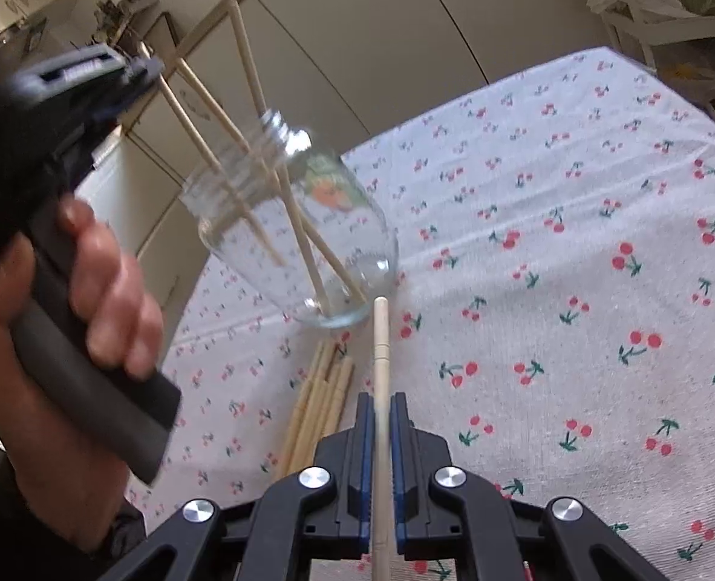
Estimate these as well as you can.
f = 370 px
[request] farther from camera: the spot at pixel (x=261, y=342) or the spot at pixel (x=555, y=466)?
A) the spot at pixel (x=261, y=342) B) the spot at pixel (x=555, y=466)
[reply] A) the spot at pixel (x=261, y=342)
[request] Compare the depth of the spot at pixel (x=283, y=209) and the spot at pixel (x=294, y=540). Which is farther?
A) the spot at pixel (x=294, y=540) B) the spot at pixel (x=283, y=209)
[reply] B) the spot at pixel (x=283, y=209)
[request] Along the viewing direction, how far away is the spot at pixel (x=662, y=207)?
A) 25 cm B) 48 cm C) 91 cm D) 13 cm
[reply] D) 13 cm
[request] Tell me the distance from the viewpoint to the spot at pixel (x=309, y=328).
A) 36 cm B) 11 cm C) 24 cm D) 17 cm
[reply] C) 24 cm
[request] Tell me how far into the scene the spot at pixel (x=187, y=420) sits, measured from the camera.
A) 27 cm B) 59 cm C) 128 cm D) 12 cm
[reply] A) 27 cm
